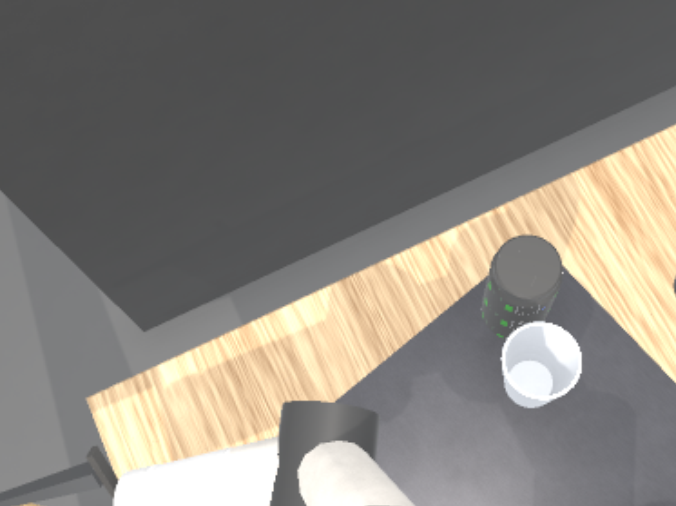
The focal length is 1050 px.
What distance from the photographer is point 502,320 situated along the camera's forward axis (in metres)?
0.943

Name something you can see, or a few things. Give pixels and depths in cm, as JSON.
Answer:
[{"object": "jar", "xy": [521, 283], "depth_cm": 87.1}, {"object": "cup", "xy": [540, 363], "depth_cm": 98.9}]

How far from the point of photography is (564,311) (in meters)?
1.007

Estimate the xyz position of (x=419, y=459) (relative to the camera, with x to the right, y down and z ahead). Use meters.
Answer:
(0.075, 0.192, 0.973)

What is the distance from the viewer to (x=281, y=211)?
1.505m

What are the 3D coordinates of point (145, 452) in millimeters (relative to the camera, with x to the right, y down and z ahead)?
(-184, 191, 994)

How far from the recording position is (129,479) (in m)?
0.829

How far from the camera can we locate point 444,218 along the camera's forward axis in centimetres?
172.9

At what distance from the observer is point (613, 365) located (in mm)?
988

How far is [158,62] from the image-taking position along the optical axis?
1029 mm

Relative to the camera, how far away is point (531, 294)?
2.846 ft
